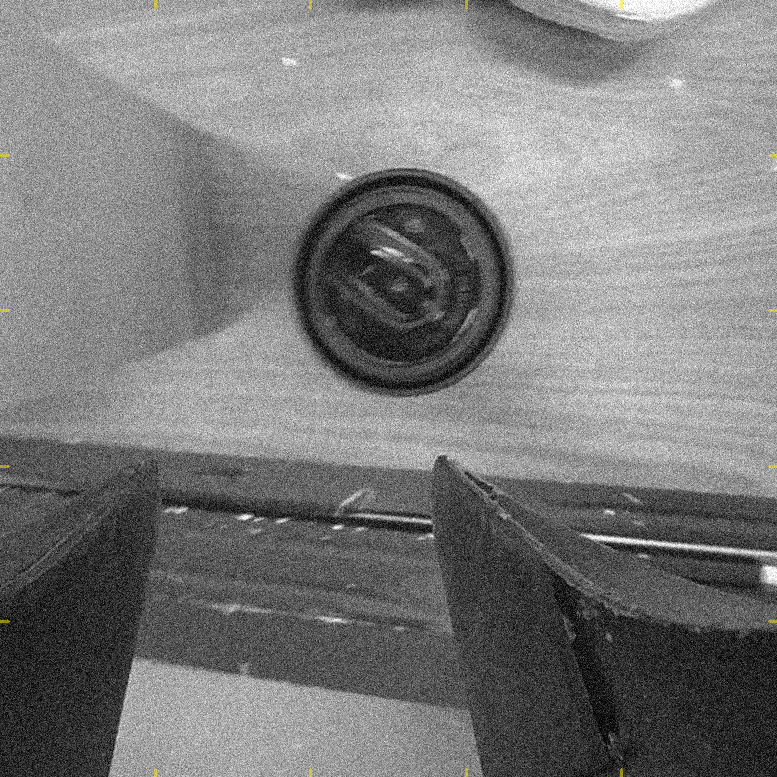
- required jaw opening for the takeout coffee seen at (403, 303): 8.5 cm
